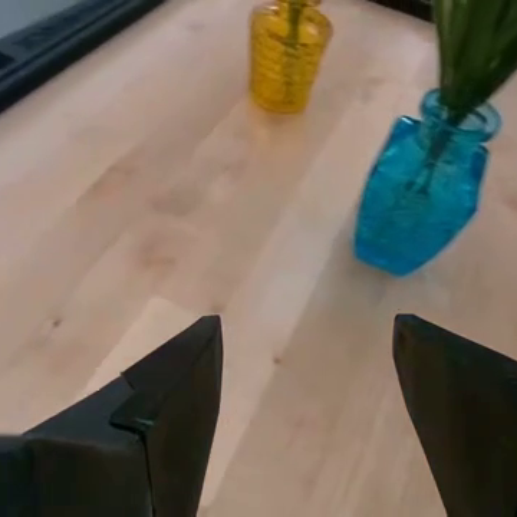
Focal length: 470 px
Question: In which vertical direction within the image would the gripper move away from the yellow vase located at (283, 53)?
Answer: down

Question: Hey, is the blue vase located at (418, 201) at most 50 cm away from the gripper's fingertips if you measure in a straight line? Yes or no?
Answer: yes

Question: Which horizontal direction does the blue vase located at (418, 201) take toward the yellow vase located at (283, 53) in this image, right or left?
Answer: left

Question: gripper goes 56 cm forward, fingertips past the yellow vase located at (283, 53)? Yes or no?
Answer: yes

